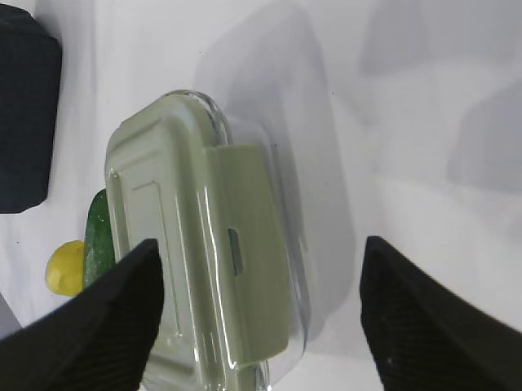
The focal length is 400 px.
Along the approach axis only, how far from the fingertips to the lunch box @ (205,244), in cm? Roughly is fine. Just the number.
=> 5
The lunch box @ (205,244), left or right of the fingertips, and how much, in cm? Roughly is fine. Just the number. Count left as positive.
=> 2
